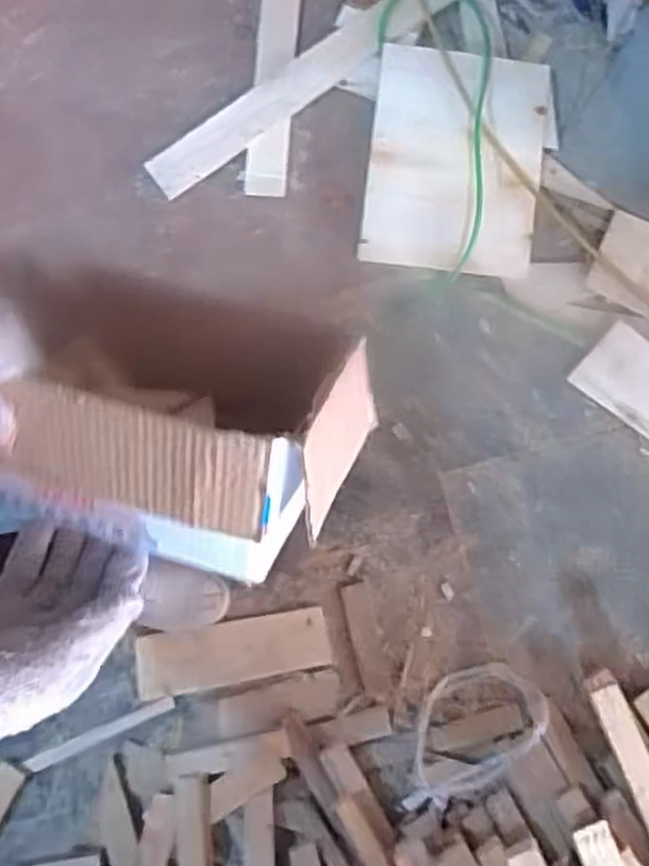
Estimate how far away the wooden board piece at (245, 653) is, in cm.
101.5
